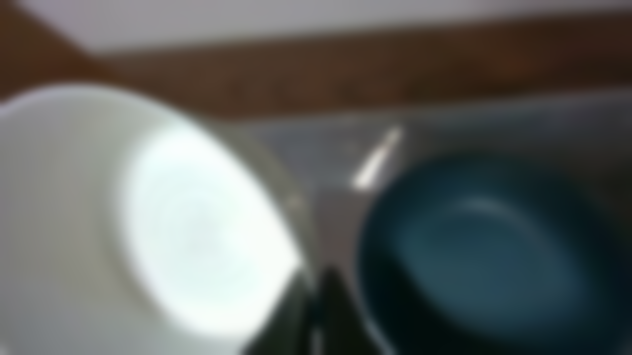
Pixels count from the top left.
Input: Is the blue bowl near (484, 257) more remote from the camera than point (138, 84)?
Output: Nope.
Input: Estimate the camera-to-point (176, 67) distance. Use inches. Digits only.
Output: 23.6
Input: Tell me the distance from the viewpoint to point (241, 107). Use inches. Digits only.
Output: 19.4
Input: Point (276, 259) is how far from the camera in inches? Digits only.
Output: 5.0
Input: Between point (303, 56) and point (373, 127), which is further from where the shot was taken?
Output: point (303, 56)
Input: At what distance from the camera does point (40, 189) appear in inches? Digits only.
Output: 4.9
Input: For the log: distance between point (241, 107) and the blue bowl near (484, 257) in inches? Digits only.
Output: 15.1
